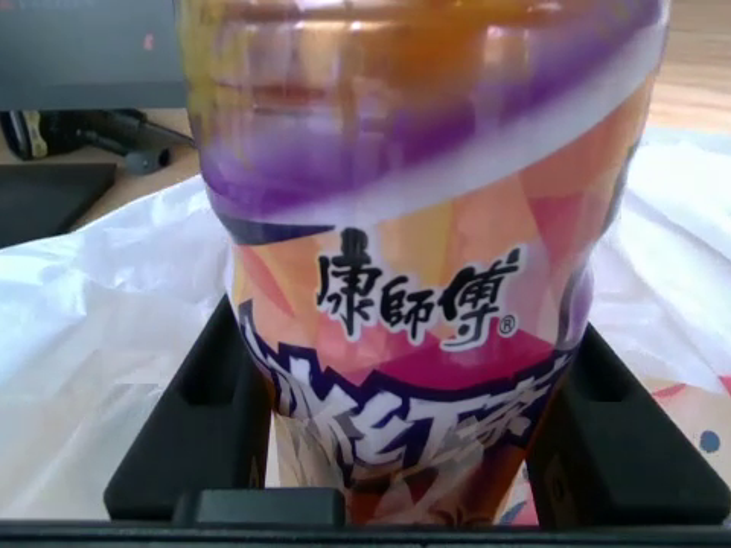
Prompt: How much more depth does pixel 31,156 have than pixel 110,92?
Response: The difference in camera distance, pixel 31,156 minus pixel 110,92, is 18.1 centimetres.

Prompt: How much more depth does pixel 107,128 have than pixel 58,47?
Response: The difference in camera distance, pixel 107,128 minus pixel 58,47, is 20.0 centimetres.

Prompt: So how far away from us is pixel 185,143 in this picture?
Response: The distance between the lens and pixel 185,143 is 49.7 centimetres.

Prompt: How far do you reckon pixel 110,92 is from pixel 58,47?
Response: The real-world distance between pixel 110,92 and pixel 58,47 is approximately 3.7 centimetres.

